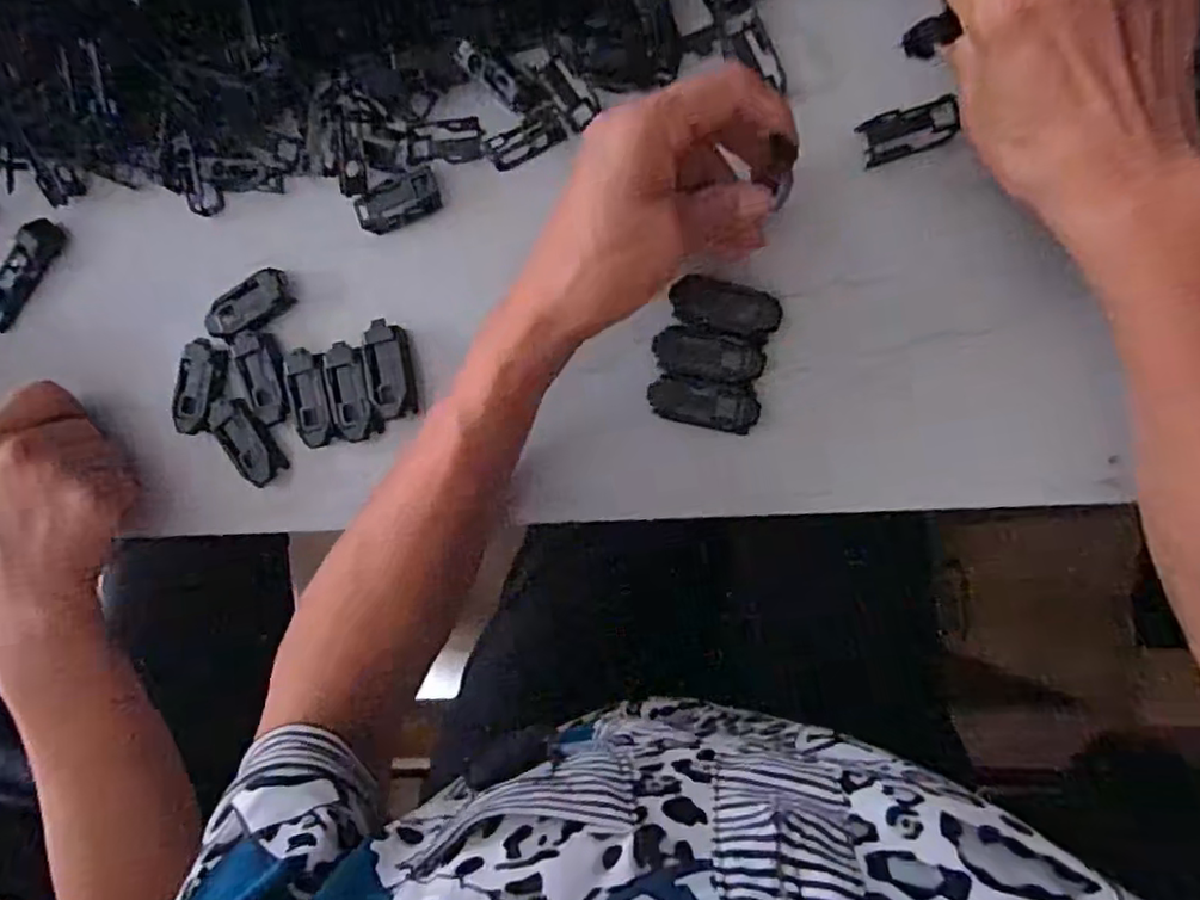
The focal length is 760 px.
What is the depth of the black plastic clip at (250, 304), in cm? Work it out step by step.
Opposite edges: (208, 334), (289, 279)
Real size: about 5.2 cm
Apparent size = sqrt((289 - 208)^2 + (334 - 279)^2) = 98 px
Distance from the camera = focal length * real size / apparent size = 760 * 5.2 / 98 = 40.3 cm
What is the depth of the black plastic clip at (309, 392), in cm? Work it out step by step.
Opposite edges: (299, 348), (317, 448)
Real size: about 5.3 cm
Apparent size = sqrt((317 - 299)^2 + (448 - 348)^2) = 102 px
Distance from the camera = focal length * real size / apparent size = 760 * 5.3 / 102 = 39.5 cm
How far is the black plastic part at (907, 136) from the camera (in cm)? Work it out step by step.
Opposite edges: (864, 145), (960, 114)
Real size: about 4.5 cm
Apparent size = sqrt((960 - 864)^2 + (145 - 114)^2) = 101 px
Distance from the camera = focal length * real size / apparent size = 760 * 4.5 / 101 = 33.9 cm
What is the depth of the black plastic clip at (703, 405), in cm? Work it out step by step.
Opposite edges: (646, 397), (760, 412)
Real size: about 5.4 cm
Apparent size = sqrt((760 - 646)^2 + (412 - 397)^2) = 115 px
Distance from the camera = focal length * real size / apparent size = 760 * 5.4 / 115 = 35.7 cm
